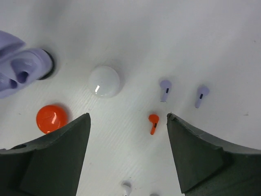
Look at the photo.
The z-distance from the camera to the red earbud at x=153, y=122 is 24 cm.
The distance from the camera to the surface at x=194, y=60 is 24 cm.
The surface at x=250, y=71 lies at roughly 23 cm from the camera.
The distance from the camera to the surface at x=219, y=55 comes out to 23 cm.
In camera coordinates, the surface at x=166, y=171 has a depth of 25 cm.
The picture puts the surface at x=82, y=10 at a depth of 25 cm.
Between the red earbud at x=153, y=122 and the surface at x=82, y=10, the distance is 21 cm.
